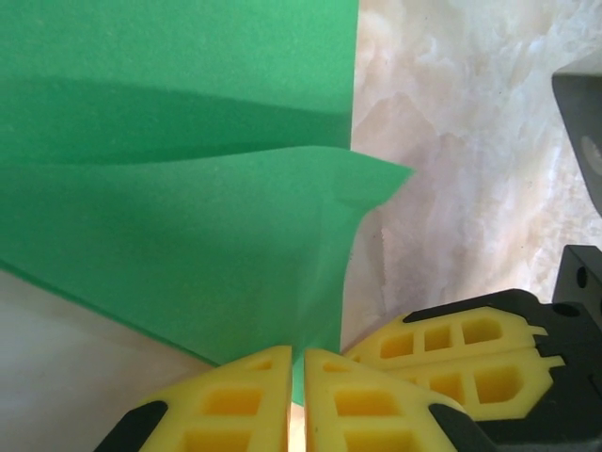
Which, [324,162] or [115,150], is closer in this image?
[115,150]

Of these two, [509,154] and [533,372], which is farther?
[509,154]

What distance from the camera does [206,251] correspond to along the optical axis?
0.261 feet

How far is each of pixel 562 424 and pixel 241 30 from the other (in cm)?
9.9

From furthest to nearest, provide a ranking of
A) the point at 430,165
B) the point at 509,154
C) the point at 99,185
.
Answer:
the point at 509,154 > the point at 430,165 > the point at 99,185

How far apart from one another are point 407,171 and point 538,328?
0.193 feet

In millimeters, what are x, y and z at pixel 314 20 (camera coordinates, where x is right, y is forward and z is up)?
(5, 87, 49)

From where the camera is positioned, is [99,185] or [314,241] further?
[314,241]

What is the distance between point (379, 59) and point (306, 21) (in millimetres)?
29

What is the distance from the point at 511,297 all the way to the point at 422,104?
6.7 cm

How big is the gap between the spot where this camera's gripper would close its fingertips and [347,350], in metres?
0.033

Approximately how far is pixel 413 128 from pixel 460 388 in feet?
0.258

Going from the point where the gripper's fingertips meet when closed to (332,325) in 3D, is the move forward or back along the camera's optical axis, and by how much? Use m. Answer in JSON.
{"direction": "forward", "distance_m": 0.018}

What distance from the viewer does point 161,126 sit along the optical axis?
0.229 feet

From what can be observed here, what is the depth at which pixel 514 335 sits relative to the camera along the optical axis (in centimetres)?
9.6

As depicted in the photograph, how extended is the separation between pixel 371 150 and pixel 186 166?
58 millimetres

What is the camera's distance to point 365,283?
0.395ft

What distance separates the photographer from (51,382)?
2.60 inches

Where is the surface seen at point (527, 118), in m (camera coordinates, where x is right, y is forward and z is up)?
(0.114, 0.179, 0.054)

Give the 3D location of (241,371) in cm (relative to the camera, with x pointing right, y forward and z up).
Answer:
(-1.1, 7.6, -2.9)

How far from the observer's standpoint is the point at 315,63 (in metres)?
0.090

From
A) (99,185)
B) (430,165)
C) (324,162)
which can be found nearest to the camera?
(99,185)

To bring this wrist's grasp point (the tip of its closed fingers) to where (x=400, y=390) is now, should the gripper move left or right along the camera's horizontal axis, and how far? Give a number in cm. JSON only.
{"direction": "right", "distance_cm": 1.9}

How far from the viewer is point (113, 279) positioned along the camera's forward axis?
6.9 centimetres

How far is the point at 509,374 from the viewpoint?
0.086 metres

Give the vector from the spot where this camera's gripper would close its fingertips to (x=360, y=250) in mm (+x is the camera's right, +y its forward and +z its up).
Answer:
(20, 22, 28)

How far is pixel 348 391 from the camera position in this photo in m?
0.071
